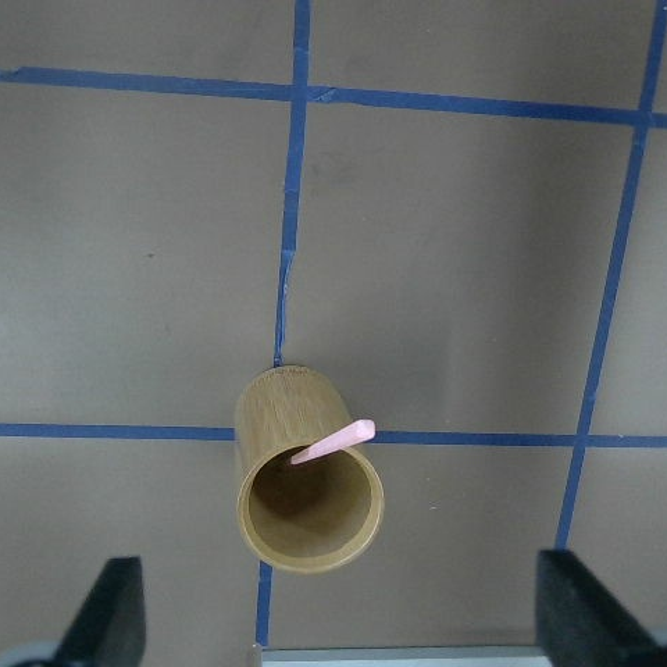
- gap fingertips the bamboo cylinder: 26 cm
